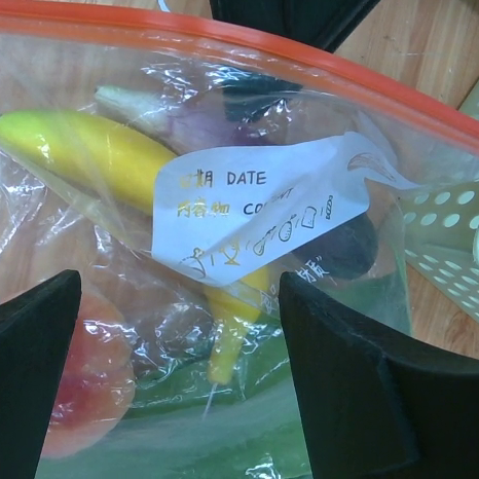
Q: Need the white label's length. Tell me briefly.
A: Maybe 88 millimeters.
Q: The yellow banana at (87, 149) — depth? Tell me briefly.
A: 178 millimeters.
